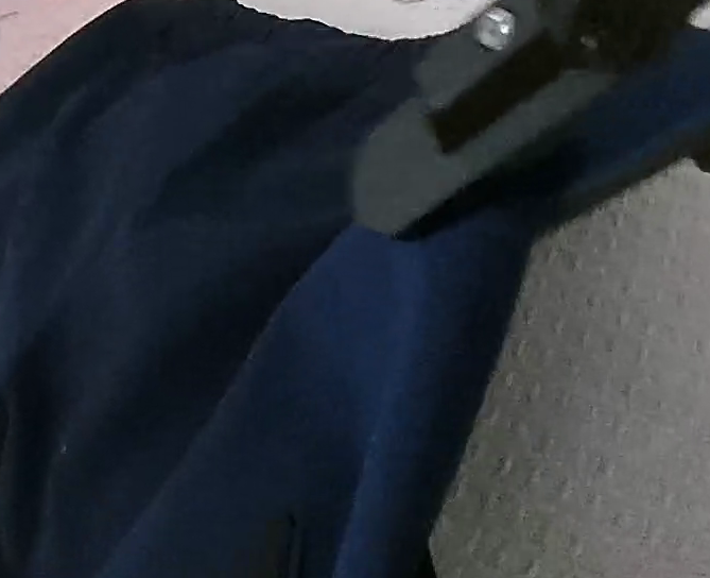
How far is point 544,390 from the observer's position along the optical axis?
182 mm

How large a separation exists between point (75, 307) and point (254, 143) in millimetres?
87

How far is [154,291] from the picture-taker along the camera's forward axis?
0.672ft

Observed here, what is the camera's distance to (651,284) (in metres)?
0.19

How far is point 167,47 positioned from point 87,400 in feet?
0.59

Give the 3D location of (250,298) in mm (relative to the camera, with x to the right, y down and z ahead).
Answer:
(-32, 3, 200)

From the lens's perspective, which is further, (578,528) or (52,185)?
(52,185)

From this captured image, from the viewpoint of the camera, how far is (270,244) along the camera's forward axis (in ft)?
0.67

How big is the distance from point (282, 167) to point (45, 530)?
5.97 inches

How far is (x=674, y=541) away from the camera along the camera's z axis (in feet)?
0.49

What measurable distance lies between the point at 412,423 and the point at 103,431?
5.47 inches

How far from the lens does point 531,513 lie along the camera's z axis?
0.17m

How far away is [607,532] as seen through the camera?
15.6 centimetres

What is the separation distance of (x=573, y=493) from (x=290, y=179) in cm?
13.6

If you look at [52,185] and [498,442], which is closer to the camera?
[498,442]

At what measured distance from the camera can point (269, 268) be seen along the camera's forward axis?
20.1 cm

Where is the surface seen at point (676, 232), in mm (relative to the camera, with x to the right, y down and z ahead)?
(105, -20, 194)

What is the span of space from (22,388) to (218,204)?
96 millimetres

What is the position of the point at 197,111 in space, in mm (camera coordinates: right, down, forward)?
(-59, -68, 237)

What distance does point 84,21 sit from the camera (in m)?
0.43
